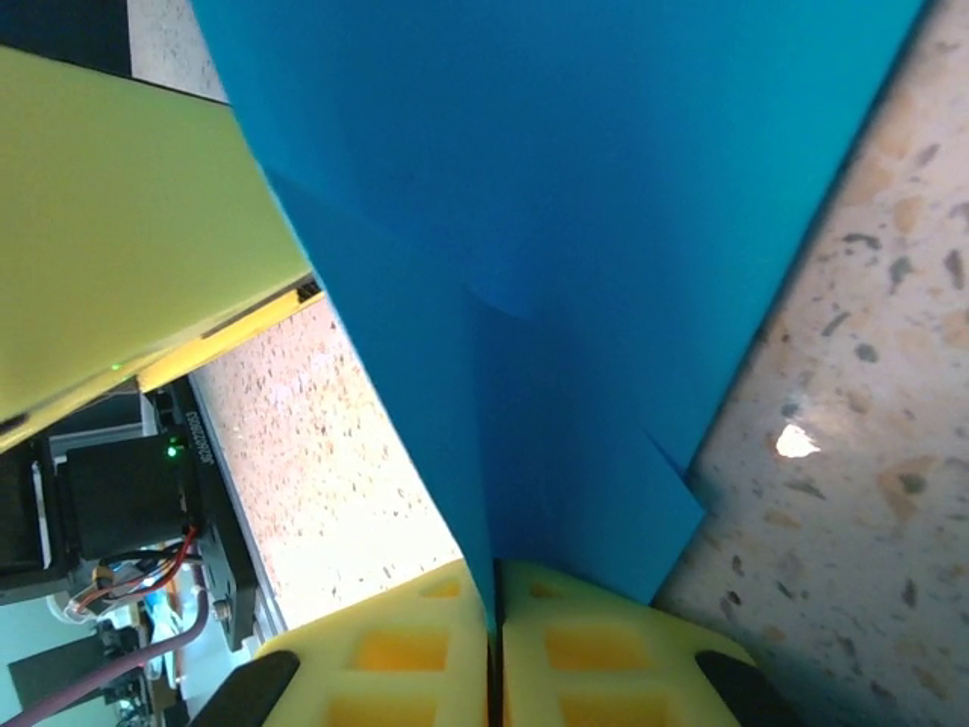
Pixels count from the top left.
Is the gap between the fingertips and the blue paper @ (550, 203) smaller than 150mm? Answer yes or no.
Yes.
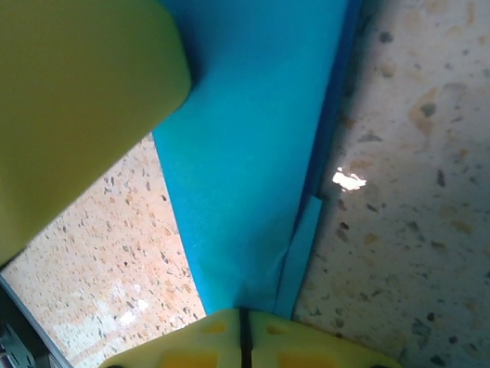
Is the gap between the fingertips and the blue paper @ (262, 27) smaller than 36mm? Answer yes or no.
No.
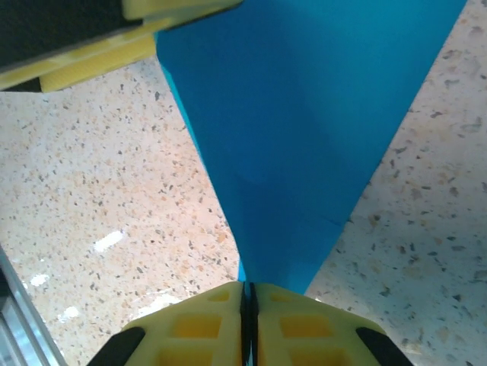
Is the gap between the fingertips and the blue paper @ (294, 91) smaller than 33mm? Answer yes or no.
No.
